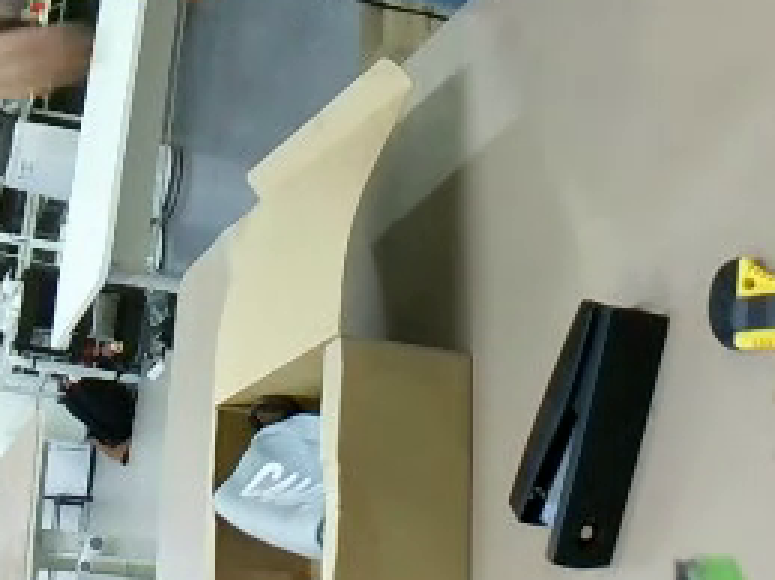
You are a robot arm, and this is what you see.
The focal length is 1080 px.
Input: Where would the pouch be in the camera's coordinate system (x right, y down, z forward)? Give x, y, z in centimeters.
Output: (-4.0, 13.3, 73.0)
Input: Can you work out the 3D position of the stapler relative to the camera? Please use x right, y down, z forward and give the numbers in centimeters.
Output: (11.3, 6.4, 46.7)
